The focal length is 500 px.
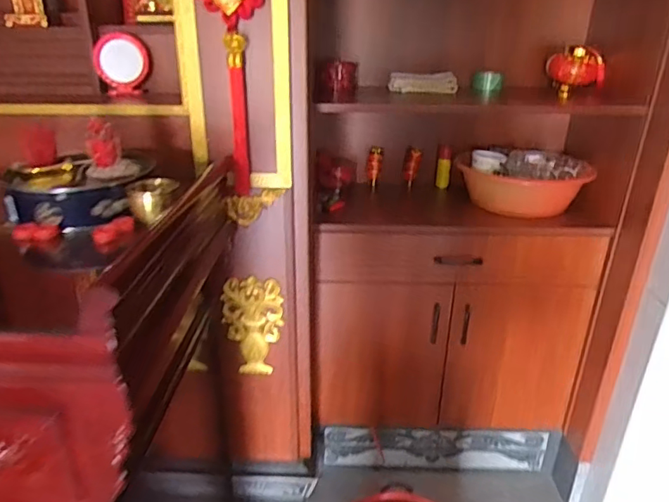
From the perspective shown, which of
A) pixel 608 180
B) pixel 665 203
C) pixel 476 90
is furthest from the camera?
pixel 476 90

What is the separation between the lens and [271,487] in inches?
57.95

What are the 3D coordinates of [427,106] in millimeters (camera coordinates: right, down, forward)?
(288, -445, 1569)

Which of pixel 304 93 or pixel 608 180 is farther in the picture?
pixel 608 180

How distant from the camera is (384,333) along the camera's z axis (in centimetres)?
148.8

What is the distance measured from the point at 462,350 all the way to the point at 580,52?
891 mm

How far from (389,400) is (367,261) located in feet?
1.592

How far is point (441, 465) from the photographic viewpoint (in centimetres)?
166.7

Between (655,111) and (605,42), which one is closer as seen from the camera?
(655,111)

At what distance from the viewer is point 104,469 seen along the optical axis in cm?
64.6

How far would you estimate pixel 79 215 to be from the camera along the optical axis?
0.853 metres

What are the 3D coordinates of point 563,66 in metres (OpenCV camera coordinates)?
(0.636, -0.514, 1.421)

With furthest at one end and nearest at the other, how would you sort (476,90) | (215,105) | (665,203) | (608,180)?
(476,90)
(608,180)
(665,203)
(215,105)

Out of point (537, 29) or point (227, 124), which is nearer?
point (227, 124)

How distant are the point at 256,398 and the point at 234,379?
8.7 centimetres

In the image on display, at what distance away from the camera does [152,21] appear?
4.114ft

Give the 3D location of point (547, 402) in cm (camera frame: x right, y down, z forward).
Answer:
(65.5, 46.7, 156.9)

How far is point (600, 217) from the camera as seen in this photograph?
137.0 cm

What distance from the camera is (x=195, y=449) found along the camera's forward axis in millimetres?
1433

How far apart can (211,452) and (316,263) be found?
0.626m

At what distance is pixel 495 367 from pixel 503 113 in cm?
78.9

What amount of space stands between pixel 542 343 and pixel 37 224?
4.348 feet

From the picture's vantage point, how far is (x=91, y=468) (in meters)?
0.643
